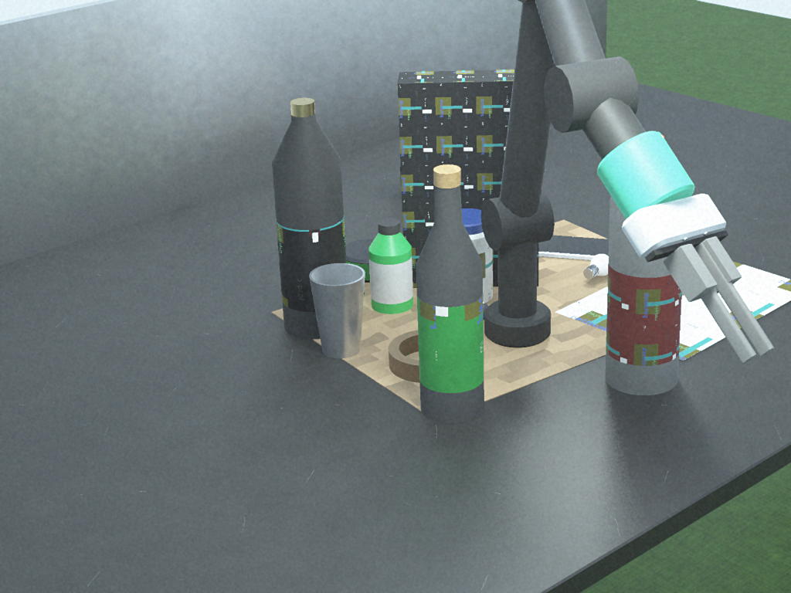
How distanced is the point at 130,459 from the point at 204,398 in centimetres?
15.7

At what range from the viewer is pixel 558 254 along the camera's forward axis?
7.056 ft

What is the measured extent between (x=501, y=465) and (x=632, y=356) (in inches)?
9.13

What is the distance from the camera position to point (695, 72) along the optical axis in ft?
20.046

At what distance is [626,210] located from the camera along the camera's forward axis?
142.6cm

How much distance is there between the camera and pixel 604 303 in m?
2.009

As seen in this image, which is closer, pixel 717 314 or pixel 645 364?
pixel 717 314

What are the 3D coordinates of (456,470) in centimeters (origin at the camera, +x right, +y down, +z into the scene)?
(6.8, 19.3, 163.6)

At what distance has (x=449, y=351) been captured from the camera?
1.690 meters

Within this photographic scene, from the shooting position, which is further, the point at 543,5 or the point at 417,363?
the point at 417,363

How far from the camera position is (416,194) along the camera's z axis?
2018mm

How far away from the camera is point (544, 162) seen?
5.906 ft

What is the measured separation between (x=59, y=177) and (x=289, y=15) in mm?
477

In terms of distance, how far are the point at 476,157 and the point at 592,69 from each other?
1.813 feet

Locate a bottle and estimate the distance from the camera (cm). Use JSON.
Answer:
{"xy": [306, 214], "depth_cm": 186.8}

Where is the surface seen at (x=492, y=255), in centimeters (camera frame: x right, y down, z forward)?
(13.1, -5.6, 200.3)

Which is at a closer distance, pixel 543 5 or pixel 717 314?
pixel 717 314

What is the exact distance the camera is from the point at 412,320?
198.5cm
